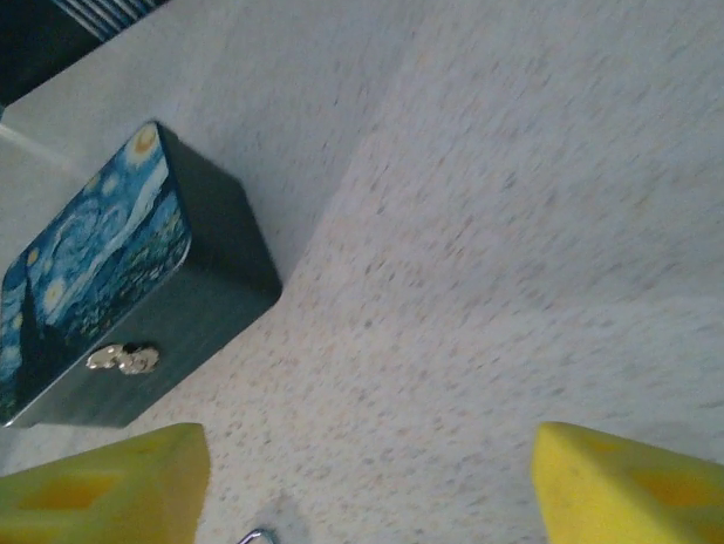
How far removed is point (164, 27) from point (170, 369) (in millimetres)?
426

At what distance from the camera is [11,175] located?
2.045 feet

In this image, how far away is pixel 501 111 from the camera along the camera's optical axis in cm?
24.8

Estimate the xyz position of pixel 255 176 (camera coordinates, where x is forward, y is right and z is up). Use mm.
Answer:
(340, -78, 71)

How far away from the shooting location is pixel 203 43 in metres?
0.457

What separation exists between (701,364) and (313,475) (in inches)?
7.02

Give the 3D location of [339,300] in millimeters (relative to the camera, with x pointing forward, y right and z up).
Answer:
(262, -13, -16)

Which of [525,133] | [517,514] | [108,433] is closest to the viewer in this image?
[517,514]

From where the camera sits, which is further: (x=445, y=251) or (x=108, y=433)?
(x=108, y=433)

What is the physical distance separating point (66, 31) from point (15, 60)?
0.410ft

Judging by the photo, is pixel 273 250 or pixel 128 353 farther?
pixel 273 250

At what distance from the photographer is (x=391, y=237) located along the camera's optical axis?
0.258 m

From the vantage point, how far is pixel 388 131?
28.7 centimetres

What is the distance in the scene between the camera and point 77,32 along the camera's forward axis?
2.010ft

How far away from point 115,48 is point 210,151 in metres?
0.326

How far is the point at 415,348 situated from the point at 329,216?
0.105 metres

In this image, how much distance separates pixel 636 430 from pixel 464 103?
0.187 m

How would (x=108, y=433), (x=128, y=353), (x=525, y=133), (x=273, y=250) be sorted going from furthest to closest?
(x=108, y=433), (x=273, y=250), (x=128, y=353), (x=525, y=133)

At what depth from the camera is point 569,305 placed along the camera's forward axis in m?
0.197

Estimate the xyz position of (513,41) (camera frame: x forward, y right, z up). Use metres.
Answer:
(0.260, 0.086, 0.131)

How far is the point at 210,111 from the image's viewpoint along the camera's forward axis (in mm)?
405

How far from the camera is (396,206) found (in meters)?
0.264

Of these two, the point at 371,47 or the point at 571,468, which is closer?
the point at 571,468
